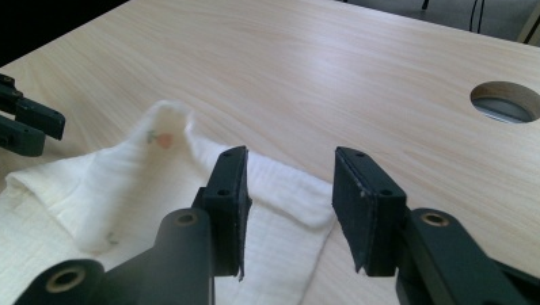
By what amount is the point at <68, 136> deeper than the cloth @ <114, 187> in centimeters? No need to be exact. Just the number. 5
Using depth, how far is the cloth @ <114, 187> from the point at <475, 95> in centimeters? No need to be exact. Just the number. 32
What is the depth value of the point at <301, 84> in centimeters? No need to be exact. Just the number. 29
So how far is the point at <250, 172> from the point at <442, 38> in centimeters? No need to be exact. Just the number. 24
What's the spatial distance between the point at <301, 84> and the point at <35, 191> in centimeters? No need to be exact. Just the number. 26
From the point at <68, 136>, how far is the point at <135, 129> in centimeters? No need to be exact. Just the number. 8
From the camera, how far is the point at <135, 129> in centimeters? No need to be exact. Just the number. 29
